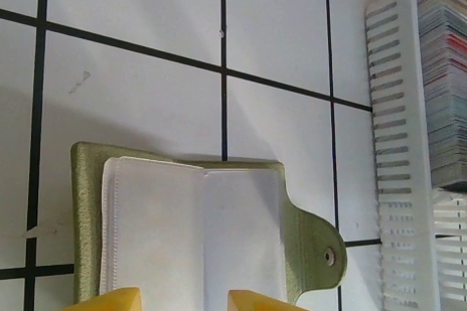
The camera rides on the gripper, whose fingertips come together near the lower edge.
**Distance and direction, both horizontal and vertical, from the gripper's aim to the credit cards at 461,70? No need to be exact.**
7 inches right / 0 inches up

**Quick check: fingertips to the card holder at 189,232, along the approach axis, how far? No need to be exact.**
about 3 inches

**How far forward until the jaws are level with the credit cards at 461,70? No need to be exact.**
about 8 inches

